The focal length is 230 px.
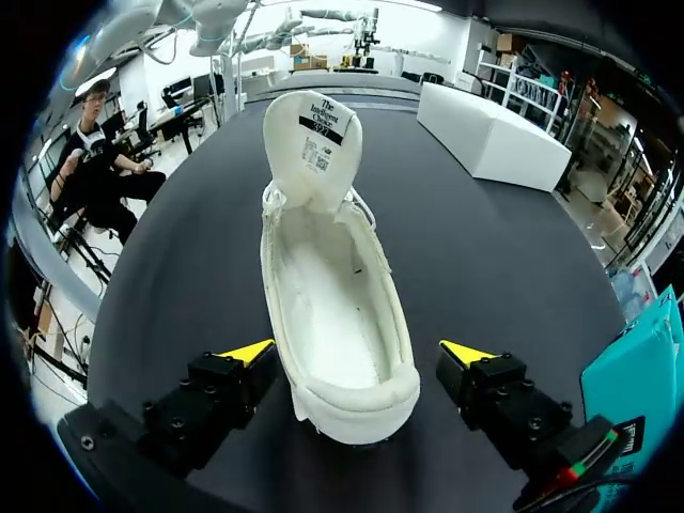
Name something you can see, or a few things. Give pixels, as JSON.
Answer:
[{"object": "white shoe", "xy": [326, 290]}]

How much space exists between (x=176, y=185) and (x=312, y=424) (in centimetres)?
49.4

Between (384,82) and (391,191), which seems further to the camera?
(384,82)

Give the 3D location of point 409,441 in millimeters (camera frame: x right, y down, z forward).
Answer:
(43, 148, 138)

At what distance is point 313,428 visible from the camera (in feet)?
0.469

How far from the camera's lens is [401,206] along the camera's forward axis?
0.309m

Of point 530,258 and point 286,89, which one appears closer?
point 530,258

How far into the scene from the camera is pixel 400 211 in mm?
303

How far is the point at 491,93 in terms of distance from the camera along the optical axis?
272.7 centimetres

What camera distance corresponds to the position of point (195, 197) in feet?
1.019

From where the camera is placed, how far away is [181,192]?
32.1cm

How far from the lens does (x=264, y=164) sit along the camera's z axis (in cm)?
37.3

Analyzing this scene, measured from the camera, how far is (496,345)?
19.0 cm

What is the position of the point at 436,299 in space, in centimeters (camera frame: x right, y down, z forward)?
(8.2, 3.8, 22.2)

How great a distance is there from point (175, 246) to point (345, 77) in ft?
6.170

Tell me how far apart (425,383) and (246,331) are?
0.171m

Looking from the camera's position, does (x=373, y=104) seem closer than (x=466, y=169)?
No

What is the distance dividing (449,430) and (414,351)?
0.277ft
